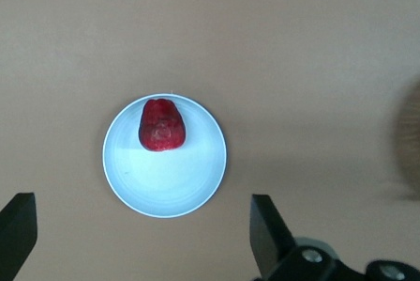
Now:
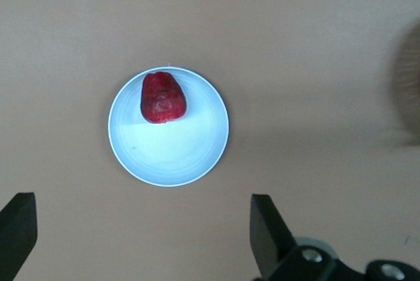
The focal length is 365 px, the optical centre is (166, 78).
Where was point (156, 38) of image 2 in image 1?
[161, 63]
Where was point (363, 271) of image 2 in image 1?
on the gripper
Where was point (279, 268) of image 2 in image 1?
on the gripper
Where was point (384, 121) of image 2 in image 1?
[384, 172]
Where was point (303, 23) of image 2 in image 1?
[310, 65]
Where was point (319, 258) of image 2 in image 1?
on the gripper
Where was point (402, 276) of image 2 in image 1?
on the gripper
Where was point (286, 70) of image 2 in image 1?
[289, 110]
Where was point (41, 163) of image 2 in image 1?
[30, 180]
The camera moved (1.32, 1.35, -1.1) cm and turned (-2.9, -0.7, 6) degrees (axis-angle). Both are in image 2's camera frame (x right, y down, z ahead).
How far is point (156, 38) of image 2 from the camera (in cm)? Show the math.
In image 1: (161, 63)
Lens distortion: small
Corrected for the turn = (161, 63) rotated by (2.9, 0.7, -6) degrees = (163, 45)
Parallax in x = 163 - 156 = 7 px, too small to triangulate
Estimated depth ≈ 61.8 cm
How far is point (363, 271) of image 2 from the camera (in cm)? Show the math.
In image 1: it moves with the camera, so can't triangulate
Estimated depth ≈ 61.4 cm
